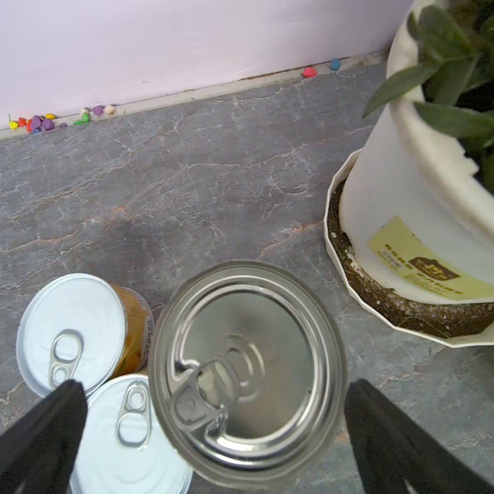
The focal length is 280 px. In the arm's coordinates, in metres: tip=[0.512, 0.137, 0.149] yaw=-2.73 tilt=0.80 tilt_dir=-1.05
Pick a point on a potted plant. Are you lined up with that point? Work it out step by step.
Potted plant: at (472, 204)
Where the gripper would land, going straight down: (221, 386)
Error right in the image ≈ 0.090 m
Error up in the image ≈ 0.060 m
Image right, in the arm's axes = (cos(yaw), sin(yaw)) = (cos(-2.73), sin(-2.73)) = (-0.916, -0.400)
Image up, in the arm's axes = (-sin(yaw), cos(yaw)) = (0.400, -0.916)
Move = error right · image right + error up · image up = 0.090 · (-0.916, -0.400) + 0.060 · (0.400, -0.916) = (-0.058, -0.091) m
Target = tip + move = (0.512, 0.137) + (-0.058, -0.091) = (0.454, 0.046) m
Length of the move = √((-0.058)² + (-0.091)²) = 0.108 m
Lined up (within 0.02 m)? 0.108 ≥ 0.02, so no
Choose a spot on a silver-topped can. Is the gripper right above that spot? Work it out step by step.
Silver-topped can: at (250, 367)
Where the gripper would land, going straight down: (221, 386)
Error right in the image ≈ 0.013 m
Error up in the image ≈ 0.006 m
Image right, in the arm's axes = (cos(yaw), sin(yaw)) = (cos(-2.73), sin(-2.73)) = (-0.916, -0.400)
Image up, in the arm's axes = (-sin(yaw), cos(yaw)) = (0.400, -0.916)
Move = error right · image right + error up · image up = 0.013 · (-0.916, -0.400) + 0.006 · (0.400, -0.916) = (-0.010, -0.011) m
Target = tip + move = (0.512, 0.137) + (-0.010, -0.011) = (0.502, 0.126) m
Length of the move = √((-0.010)² + (-0.011)²) = 0.015 m
Lined up (within 0.02 m)? 0.015 < 0.02, so yes
